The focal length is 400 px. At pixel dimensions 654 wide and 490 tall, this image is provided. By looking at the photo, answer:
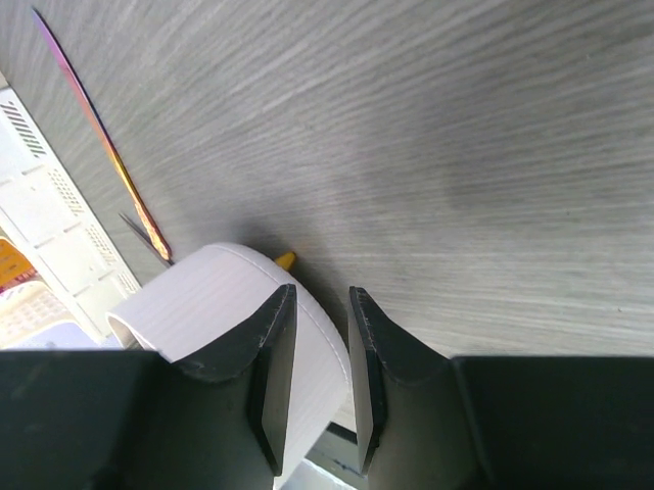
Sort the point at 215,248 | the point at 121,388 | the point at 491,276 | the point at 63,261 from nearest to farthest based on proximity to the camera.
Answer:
the point at 121,388, the point at 491,276, the point at 215,248, the point at 63,261

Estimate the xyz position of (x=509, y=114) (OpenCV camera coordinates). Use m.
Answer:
(0.055, -0.039, 0.120)

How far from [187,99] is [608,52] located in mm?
199

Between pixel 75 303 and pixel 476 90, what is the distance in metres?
0.56

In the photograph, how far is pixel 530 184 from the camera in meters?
0.13

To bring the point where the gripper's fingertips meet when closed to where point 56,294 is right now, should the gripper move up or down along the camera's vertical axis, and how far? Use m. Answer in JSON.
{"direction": "down", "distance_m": 0.045}

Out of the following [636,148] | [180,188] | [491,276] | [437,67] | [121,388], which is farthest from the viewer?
[180,188]

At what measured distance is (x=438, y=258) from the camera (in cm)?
17.3

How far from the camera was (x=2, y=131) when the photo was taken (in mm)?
426

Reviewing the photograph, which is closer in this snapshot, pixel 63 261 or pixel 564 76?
pixel 564 76

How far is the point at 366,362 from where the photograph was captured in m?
0.08

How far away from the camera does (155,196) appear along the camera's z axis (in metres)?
0.34

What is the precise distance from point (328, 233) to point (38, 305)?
65.9 cm

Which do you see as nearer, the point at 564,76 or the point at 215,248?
the point at 564,76

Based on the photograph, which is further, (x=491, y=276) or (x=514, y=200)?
(x=491, y=276)

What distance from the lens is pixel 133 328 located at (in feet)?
0.66

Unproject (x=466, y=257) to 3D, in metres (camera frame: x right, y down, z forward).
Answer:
(0.056, 0.005, 0.163)

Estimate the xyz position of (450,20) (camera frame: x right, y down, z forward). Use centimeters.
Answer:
(3.5, -6.5, 11.5)

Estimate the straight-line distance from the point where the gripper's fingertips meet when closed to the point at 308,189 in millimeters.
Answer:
71

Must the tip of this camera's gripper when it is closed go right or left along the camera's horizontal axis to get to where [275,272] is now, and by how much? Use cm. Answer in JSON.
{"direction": "left", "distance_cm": 2.8}

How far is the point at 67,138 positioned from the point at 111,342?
30.0cm

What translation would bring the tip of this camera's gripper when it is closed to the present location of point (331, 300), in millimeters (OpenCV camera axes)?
(5, 17, 103)

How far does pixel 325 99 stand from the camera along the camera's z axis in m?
0.16

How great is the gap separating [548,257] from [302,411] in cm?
15.0

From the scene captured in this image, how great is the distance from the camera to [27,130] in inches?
17.34

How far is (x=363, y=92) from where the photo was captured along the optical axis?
5.85 inches

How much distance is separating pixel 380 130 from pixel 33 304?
730 millimetres
